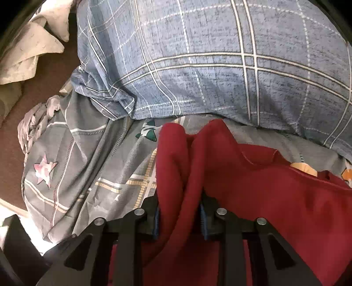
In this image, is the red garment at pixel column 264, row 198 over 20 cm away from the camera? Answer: nope
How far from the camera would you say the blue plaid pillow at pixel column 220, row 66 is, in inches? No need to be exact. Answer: approx. 6 in
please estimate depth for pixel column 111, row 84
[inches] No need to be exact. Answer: approx. 10 in
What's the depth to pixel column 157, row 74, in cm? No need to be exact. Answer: approx. 20 cm
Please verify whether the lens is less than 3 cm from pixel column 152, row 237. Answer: nope
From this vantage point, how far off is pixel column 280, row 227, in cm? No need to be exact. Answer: approx. 9 cm
